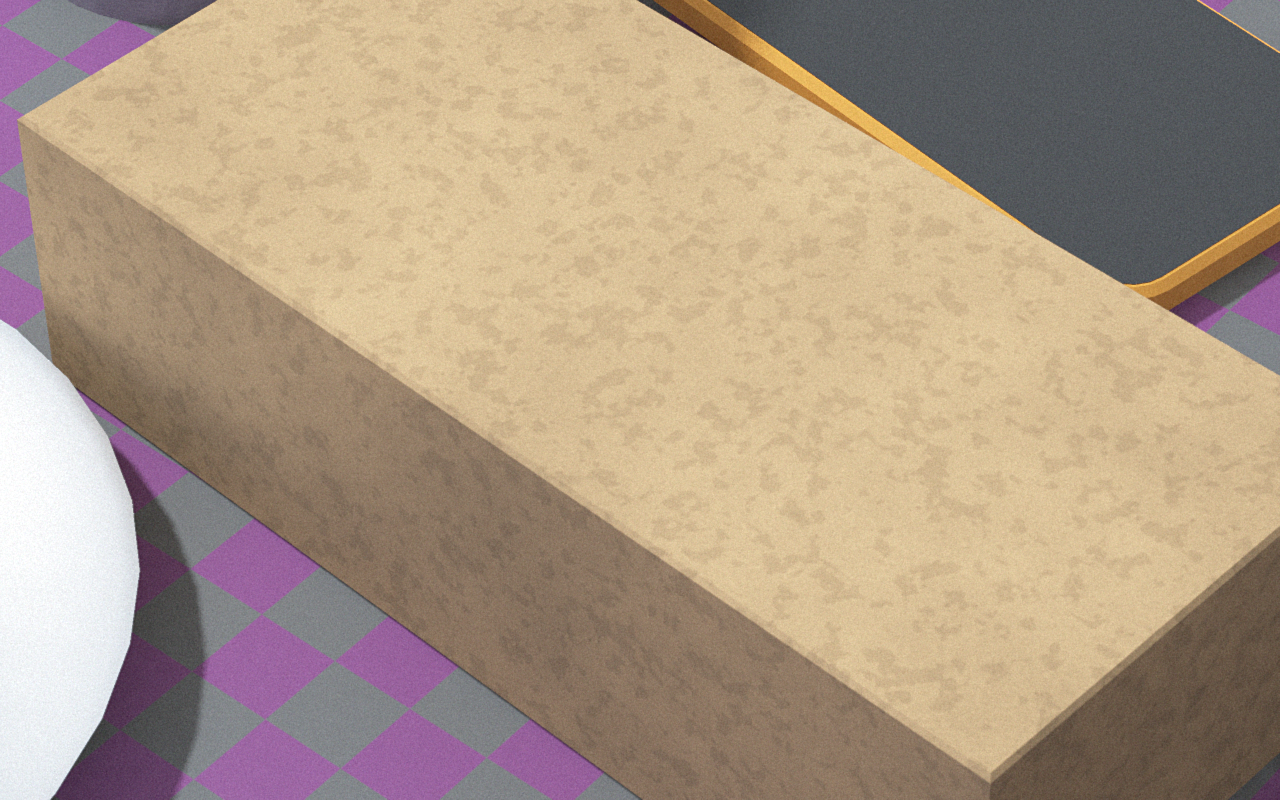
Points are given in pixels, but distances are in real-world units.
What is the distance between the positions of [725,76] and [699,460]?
0.088m

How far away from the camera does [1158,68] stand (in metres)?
0.695

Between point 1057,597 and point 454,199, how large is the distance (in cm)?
12.1

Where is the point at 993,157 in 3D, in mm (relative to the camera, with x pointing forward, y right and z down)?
(677, 62, -43)

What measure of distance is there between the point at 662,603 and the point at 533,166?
8.8 centimetres

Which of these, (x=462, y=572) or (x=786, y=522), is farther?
(x=462, y=572)

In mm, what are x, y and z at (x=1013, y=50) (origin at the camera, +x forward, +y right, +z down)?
(698, 68, -63)

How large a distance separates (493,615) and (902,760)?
85 millimetres

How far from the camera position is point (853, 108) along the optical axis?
0.687m

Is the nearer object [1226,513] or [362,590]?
[1226,513]

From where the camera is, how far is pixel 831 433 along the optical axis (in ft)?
1.827

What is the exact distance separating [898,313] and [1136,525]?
0.179 ft

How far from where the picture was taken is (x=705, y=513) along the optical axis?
545 millimetres

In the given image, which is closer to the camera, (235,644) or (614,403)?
(614,403)

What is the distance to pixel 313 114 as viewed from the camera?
2.001ft

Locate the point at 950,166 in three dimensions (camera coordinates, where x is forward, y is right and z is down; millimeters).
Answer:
(675, 54, -41)

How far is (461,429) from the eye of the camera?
56.1 centimetres

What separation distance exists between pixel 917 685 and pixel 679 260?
0.093 metres

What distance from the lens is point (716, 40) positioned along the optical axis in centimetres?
71.0

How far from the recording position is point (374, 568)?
0.602 meters

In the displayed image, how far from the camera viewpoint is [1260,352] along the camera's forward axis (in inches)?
25.67
